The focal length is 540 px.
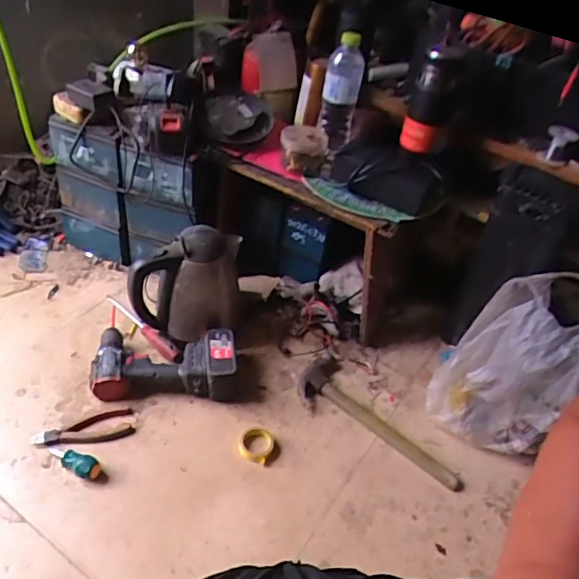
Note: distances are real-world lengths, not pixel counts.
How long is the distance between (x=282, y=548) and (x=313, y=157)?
696mm

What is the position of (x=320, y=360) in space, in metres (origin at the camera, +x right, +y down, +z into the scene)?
(0.060, 0.139, 1.062)

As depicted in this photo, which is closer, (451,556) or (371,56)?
(451,556)

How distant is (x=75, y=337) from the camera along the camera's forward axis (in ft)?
3.428

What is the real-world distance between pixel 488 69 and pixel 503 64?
4.7 centimetres

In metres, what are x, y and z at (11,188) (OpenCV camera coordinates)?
(-0.650, -0.237, 1.270)

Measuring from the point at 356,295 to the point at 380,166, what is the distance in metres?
0.295

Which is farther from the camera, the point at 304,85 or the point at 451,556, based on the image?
the point at 304,85

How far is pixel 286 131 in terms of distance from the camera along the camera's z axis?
1034 mm

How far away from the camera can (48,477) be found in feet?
2.704

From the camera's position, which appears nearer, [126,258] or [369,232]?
[369,232]

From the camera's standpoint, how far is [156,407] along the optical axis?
0.938m

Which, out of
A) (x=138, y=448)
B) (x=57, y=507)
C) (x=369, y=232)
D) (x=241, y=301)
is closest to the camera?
(x=57, y=507)

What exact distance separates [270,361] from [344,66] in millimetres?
604

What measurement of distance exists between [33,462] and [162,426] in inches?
7.85

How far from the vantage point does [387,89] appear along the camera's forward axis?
1.241 m

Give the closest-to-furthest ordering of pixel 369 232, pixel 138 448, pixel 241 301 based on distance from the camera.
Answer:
pixel 138 448 → pixel 369 232 → pixel 241 301

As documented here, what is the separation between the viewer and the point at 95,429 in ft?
2.920

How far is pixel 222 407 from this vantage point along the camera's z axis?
0.952 m

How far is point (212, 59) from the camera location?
3.947 ft

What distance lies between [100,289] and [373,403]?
1.989 ft

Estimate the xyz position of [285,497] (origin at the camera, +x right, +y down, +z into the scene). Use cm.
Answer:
(-0.6, 32.9, 85.9)

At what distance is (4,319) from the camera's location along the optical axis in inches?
41.56
